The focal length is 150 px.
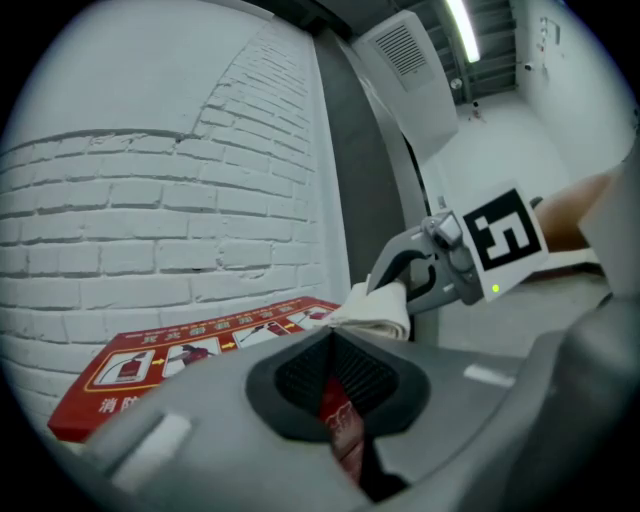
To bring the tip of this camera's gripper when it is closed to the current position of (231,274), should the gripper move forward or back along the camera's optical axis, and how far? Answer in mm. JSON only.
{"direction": "forward", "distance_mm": 178}

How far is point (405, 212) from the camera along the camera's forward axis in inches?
14.16

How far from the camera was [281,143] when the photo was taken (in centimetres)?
40.5

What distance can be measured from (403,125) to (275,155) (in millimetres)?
2741

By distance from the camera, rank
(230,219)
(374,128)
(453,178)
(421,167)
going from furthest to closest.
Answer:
(421,167) > (453,178) > (374,128) > (230,219)

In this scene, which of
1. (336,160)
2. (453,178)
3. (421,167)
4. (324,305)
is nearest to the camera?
(324,305)

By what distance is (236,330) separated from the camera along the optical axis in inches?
6.75

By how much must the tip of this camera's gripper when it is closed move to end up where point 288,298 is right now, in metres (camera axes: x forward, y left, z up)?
(0.262, 0.101, -0.063)

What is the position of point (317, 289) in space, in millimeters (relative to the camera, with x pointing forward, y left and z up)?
(437, 22, -107)

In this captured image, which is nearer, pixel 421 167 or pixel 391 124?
pixel 391 124

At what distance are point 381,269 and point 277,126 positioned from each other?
54.1 cm

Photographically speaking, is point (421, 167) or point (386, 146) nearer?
point (386, 146)

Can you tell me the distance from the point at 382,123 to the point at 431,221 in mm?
505

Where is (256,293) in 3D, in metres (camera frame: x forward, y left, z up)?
(0.319, 0.155, -0.091)

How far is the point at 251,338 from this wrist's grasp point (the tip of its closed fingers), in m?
0.116

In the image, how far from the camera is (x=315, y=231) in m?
0.460

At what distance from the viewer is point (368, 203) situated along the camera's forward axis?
42.2cm

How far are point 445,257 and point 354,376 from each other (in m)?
0.138

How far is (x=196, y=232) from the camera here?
0.248 metres

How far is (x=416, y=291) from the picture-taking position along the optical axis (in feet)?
0.545

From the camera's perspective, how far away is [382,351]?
2.66 inches

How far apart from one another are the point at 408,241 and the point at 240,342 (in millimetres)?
225

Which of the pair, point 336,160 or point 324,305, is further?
point 336,160

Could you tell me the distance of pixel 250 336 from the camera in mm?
160

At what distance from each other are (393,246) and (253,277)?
29.2 centimetres

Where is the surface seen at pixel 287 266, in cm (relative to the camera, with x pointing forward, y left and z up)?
(38.2, 9.7, -3.4)

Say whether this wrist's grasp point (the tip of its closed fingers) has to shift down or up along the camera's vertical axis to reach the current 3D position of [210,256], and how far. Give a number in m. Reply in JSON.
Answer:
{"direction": "up", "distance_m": 0.047}
